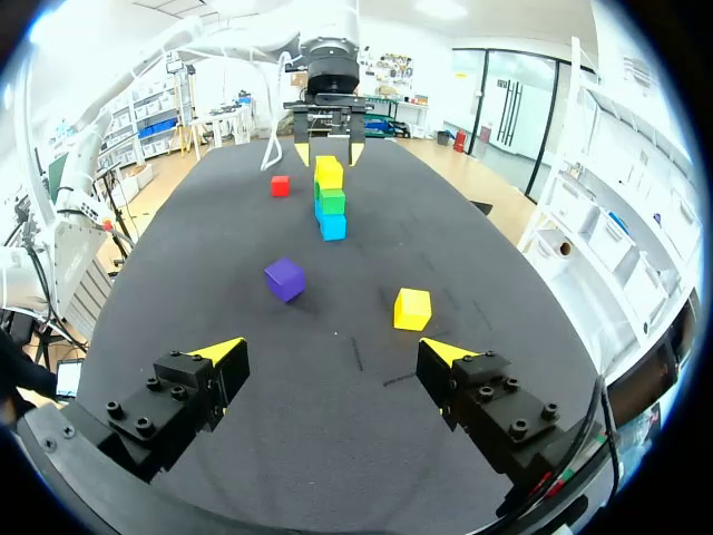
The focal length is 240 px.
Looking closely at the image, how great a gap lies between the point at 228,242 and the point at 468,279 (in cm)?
33.3

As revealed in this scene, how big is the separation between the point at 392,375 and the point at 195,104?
181.67 inches

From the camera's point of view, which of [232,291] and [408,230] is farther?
[408,230]

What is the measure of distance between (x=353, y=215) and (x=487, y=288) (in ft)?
0.755

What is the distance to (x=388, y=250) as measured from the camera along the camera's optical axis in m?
0.313

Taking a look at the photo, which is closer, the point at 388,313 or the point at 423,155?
the point at 388,313

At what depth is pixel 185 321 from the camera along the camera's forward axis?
8.20 inches

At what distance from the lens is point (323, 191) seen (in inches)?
12.13

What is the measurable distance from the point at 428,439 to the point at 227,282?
26.3 centimetres

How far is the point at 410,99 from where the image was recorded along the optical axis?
11.617 ft

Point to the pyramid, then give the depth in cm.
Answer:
(329, 201), 29.9 cm

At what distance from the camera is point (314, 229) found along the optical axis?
1.116ft

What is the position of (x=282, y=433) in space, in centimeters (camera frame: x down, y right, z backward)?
(13.5, -4.6, -14.2)

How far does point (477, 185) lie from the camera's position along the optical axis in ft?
8.010

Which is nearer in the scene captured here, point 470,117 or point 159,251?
point 159,251

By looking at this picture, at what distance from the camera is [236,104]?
2.072 meters

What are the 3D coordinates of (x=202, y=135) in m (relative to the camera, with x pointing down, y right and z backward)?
(-2.037, -2.285, -2.969)

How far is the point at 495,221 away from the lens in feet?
6.081
